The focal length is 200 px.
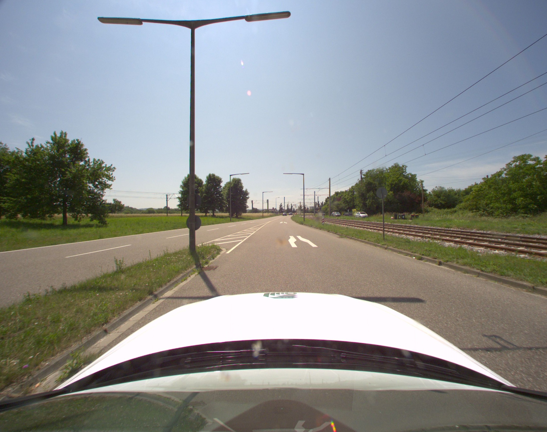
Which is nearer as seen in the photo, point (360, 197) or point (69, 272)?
point (69, 272)

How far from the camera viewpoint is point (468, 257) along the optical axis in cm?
587

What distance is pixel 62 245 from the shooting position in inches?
410

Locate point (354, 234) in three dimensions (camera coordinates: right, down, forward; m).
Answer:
(4.86, 1.26, 12.97)

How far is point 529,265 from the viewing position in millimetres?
4845

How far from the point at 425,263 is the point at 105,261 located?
1050 cm

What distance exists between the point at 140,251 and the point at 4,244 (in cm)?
849

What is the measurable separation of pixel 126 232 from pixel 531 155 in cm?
4516

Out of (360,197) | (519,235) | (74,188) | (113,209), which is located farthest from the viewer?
(113,209)

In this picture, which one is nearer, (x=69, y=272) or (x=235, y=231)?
(x=69, y=272)

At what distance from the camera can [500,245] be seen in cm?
830

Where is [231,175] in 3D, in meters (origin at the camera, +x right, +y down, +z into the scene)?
(-8.57, -7.29, 38.33)

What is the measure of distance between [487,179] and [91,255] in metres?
43.5

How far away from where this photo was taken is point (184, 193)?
2024 inches

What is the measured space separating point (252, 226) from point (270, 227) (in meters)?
3.59

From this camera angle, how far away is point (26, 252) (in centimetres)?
839

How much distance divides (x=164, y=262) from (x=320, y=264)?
15.3 ft

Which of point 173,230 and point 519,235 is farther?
point 173,230

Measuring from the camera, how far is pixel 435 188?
46.8 m

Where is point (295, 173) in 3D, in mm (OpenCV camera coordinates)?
(3316, -7367, 36946)

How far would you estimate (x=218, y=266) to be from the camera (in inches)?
244

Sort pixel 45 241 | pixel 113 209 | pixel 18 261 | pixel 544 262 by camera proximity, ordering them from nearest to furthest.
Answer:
pixel 544 262, pixel 18 261, pixel 45 241, pixel 113 209

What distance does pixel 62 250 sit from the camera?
886 centimetres
